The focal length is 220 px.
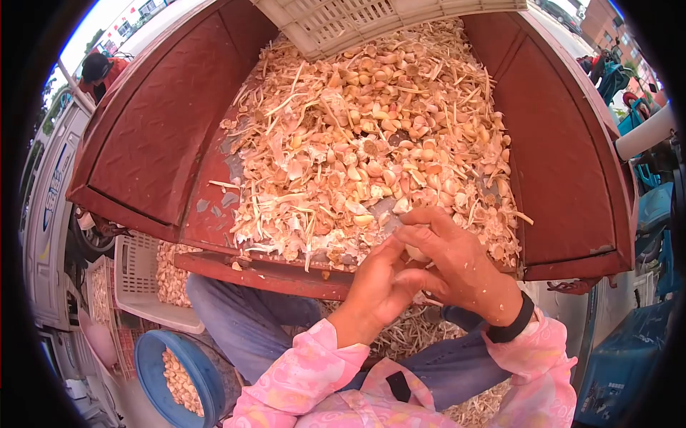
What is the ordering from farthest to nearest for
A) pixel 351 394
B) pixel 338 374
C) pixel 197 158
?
pixel 197 158 > pixel 351 394 > pixel 338 374

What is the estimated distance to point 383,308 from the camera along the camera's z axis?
209 mm

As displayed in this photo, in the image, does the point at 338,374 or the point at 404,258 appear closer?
the point at 338,374

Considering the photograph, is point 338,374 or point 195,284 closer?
point 338,374

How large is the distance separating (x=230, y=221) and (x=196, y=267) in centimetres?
9.8

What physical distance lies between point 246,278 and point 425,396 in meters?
0.35

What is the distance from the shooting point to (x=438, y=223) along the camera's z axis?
20.3 cm

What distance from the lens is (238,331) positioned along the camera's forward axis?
12.98 inches

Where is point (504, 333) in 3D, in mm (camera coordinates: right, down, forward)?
(171, 129, 178)

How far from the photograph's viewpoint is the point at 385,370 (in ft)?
1.09

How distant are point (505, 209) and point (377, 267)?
27.9 centimetres

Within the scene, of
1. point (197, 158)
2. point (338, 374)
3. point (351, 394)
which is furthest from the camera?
point (197, 158)

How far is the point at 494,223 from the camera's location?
1.031 feet

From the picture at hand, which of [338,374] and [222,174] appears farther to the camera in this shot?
[222,174]

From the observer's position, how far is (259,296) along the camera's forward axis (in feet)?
1.41

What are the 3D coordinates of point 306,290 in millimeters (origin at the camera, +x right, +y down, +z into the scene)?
(-67, 100, 298)

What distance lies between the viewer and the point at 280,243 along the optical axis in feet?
0.96

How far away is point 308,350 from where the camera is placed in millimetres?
200

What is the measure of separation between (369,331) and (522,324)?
0.570 feet

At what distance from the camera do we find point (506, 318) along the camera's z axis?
0.17m

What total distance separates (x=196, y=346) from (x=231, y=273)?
1.104 feet

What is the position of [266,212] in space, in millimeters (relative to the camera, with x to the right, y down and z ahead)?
(-124, -10, 298)

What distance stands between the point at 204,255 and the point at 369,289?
29.1 cm
